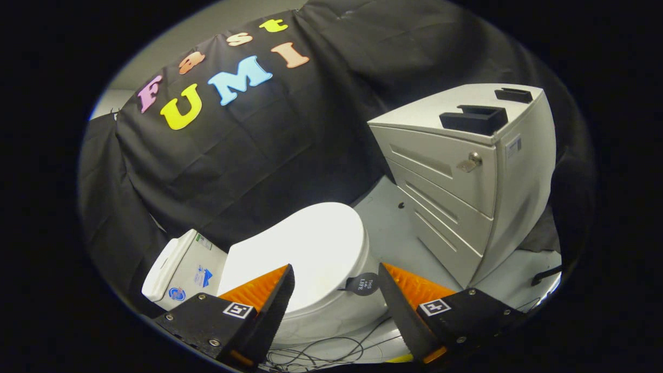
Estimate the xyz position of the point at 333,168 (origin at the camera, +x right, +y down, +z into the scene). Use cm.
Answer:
(1.3, -12.9, 110.5)

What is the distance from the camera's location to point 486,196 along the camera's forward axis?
0.491 feet

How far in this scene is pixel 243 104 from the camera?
33.58 inches

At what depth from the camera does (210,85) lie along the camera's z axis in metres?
0.752

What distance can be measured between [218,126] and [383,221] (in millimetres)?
1115

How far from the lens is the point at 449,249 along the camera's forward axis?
0.339 metres

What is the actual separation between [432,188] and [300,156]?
0.838 metres

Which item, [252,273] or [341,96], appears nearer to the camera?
[252,273]

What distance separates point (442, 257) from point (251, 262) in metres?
0.544

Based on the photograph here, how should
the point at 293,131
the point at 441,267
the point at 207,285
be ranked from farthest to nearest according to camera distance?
the point at 293,131 > the point at 441,267 > the point at 207,285

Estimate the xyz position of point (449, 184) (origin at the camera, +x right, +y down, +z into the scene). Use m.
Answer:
(0.184, -0.005, 0.233)

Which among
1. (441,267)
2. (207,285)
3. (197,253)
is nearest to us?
(207,285)

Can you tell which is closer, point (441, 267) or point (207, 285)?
point (207, 285)

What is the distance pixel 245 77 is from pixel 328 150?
794 mm

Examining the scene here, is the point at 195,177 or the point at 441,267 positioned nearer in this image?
the point at 441,267

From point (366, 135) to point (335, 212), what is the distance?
88.7 centimetres

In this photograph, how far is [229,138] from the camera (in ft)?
2.862

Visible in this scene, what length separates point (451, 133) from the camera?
0.527ft

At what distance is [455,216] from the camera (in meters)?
0.256

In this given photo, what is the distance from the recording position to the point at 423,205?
1.337ft

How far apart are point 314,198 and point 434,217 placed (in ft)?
2.702

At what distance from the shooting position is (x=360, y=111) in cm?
105.3

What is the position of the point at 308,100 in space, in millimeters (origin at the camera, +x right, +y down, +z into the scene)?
(-143, -603, 966)
